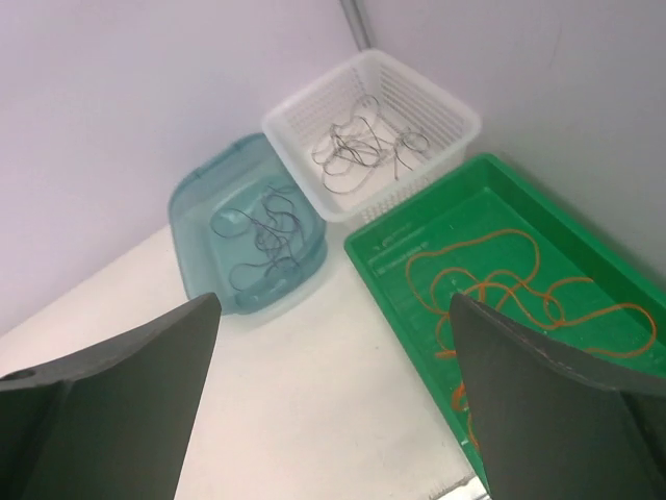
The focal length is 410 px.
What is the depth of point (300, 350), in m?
0.602
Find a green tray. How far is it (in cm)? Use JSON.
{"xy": [482, 198], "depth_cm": 61.5}
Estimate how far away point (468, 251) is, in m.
0.575
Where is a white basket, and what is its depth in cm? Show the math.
Location: (414, 104)
Edges: (297, 181), (440, 88)
Size in pixels = sqrt((440 - 297)**2 + (181 - 88)**2) = 171 px
True size ~ 26.8 cm
Distance from the camera = focal length * true size / size in pixels = 410 * 26.8 / 171 = 64.3 cm
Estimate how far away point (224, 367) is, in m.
0.639
